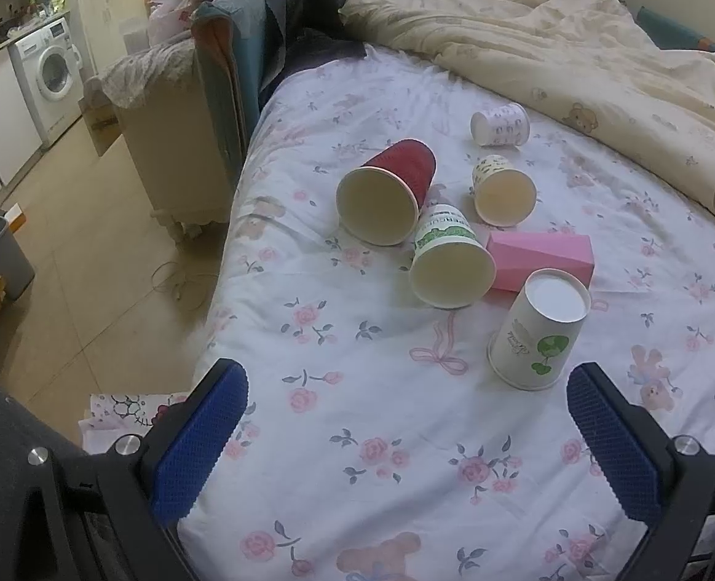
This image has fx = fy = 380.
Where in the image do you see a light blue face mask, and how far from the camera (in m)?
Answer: not in frame
How far is the green-banded paper cup located at x=449, y=259 from me, looking through this camera, in m?
Answer: 0.302 m
What's the z-distance of the flowered bed sheet located at x=380, y=414 from the camera, in m?
Answer: 0.268 m
The cream duvet located at x=650, y=69 or the spot at pixel x=195, y=29, farther from camera?
Answer: the cream duvet located at x=650, y=69
Please determine how far apart the spot at pixel x=412, y=163 and the spot at pixel x=435, y=52 are. (Unit: m)
Answer: 0.559 m
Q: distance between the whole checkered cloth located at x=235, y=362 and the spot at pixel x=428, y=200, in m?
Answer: not visible
Give the pixel coordinates of the red cup.
Answer: x=389, y=197
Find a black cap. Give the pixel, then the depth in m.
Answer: black cap not found
